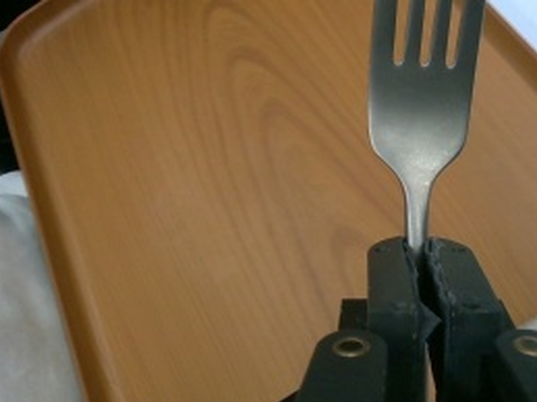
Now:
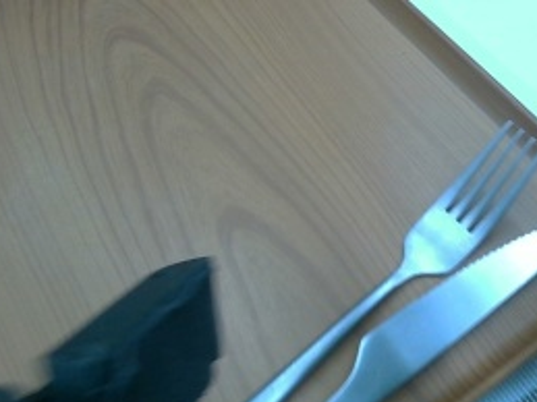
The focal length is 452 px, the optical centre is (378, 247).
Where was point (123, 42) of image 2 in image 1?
[242, 62]
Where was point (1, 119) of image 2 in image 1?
[143, 134]
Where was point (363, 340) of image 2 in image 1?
hidden
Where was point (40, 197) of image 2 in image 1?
[179, 207]
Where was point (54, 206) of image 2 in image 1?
[192, 216]
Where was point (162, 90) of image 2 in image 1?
[278, 110]
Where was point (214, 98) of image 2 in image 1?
[325, 120]
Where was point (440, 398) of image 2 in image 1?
out of view
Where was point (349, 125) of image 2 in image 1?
hidden
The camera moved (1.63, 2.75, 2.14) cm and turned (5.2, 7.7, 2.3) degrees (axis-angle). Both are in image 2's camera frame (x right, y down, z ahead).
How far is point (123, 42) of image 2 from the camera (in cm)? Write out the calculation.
Match in image 1: (242, 62)
Lens distortion: small
Corrected for the turn = (242, 62) rotated by (-5.2, -7.7, -2.3) degrees = (171, 107)
Shift in y = 107 - 42 = 65 px
Pixels from centre = 107 - 247 = -140 px
Depth = (focal length * move down - pixels from centre * move ahead) / shift = (452 * 2.75 - (-140) * 2.14) / 65 = (1243 - (-299.6)) / 65 = 1542.6 / 65 = 23.7 cm
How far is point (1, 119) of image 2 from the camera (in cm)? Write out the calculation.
Match in image 1: (143, 134)
Lens distortion: small
Corrected for the turn = (143, 134) rotated by (-5.2, -7.7, -2.3) degrees = (61, 180)
Shift in y = 180 - 119 = 61 px
Pixels from centre = 180 - 247 = -67 px
Depth = (focal length * move down - pixels from centre * move ahead) / shift = (452 * 2.75 - (-67) * 2.14) / 61 = (1243 - (-143.38)) / 61 = 1386.38 / 61 = 22.7 cm
